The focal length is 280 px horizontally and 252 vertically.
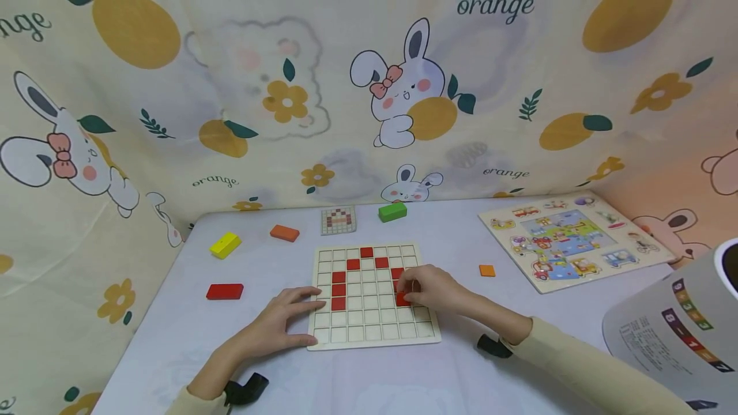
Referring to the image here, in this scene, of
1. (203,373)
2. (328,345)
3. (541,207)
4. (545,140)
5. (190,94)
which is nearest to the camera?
(203,373)

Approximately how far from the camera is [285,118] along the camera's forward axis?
0.46 m

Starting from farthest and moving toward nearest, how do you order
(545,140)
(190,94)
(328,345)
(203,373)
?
1. (545,140)
2. (328,345)
3. (190,94)
4. (203,373)

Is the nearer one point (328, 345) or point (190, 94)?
point (190, 94)

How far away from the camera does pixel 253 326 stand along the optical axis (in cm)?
42.3

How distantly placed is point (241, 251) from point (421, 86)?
1.669 feet

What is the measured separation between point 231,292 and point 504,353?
478 mm

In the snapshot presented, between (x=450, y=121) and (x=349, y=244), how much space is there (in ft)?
1.11

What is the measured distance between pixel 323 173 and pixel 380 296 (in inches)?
11.61

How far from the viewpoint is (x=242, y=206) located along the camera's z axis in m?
0.68

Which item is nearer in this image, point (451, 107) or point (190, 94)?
point (190, 94)

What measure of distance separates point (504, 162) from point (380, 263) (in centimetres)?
34.9

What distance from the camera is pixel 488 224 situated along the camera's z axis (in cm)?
61.8

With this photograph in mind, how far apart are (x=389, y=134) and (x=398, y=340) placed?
396 mm

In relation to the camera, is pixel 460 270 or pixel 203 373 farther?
pixel 460 270

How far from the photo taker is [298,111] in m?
0.45

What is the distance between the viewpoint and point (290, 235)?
0.61m

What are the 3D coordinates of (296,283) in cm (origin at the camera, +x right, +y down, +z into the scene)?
(-13.0, 16.5, 54.0)

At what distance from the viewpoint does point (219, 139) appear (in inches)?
19.30

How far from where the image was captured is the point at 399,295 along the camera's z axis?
49.1cm

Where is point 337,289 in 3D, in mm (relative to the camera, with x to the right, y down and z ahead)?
(-47, 174, 524)

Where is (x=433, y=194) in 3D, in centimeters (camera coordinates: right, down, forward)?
(17.3, -3.6, 66.6)

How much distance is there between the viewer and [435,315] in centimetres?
47.6
